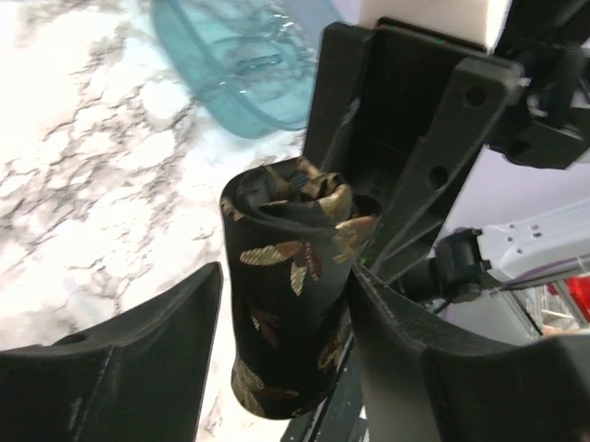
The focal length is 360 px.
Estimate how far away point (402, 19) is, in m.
0.146
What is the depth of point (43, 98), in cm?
30.7
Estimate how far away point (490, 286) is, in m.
0.468
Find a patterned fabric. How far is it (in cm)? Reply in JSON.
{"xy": [296, 226], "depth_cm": 10.2}
